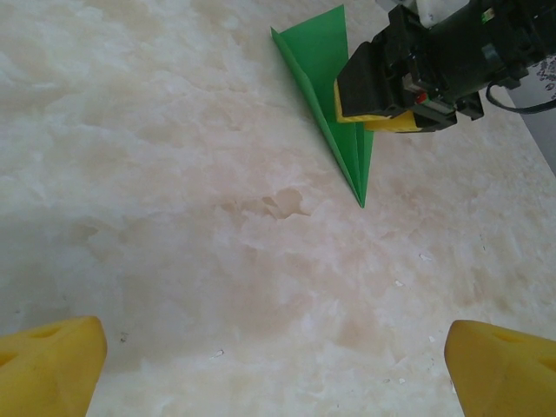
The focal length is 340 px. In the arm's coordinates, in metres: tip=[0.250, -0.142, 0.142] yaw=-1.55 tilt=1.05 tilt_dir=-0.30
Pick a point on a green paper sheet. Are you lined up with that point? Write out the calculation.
Green paper sheet: at (314, 47)
Spot straight below the gripper: (162, 369)
Gap right in the image ≈ 0.090 m
Gap up in the image ≈ 0.297 m
Image right, in the arm's axes = (cos(yaw), sin(yaw)) = (cos(-1.55), sin(-1.55)) = (0.021, -1.000)
Image up, in the arm's axes = (-sin(yaw), cos(yaw)) = (1.000, 0.021)
Move = gap right × image right + gap up × image up = 0.090 × (0.021, -1.000) + 0.297 × (1.000, 0.021) = (0.299, -0.084) m
New position = tip + move = (0.250, -0.142) + (0.299, -0.084) = (0.549, -0.226) m
Length of the move = √(0.299² + (-0.084)²) = 0.311 m
Lined up (within 0.02 m)? 0.311 ≥ 0.02, so no
